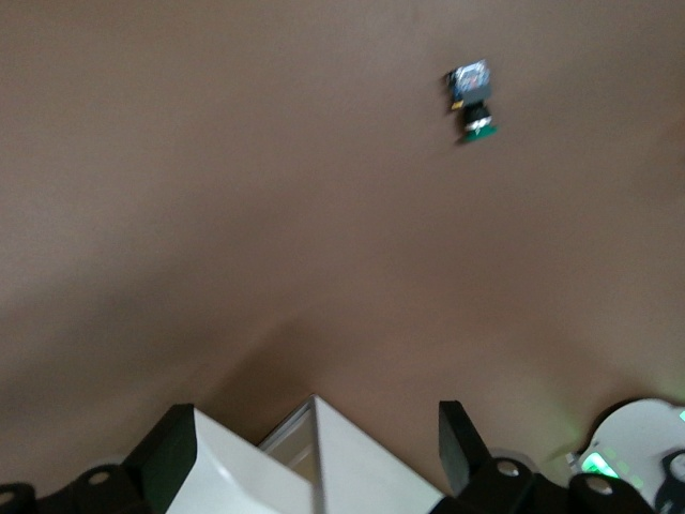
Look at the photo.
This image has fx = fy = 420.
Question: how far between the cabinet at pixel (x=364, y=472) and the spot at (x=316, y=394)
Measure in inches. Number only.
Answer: 4.7

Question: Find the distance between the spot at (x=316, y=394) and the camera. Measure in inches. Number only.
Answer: 22.3

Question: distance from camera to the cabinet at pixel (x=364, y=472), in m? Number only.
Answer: 0.490

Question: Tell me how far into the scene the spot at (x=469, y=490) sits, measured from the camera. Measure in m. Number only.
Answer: 0.098

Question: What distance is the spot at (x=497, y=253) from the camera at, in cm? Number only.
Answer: 53.2

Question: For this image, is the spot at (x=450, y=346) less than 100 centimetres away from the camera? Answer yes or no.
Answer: Yes

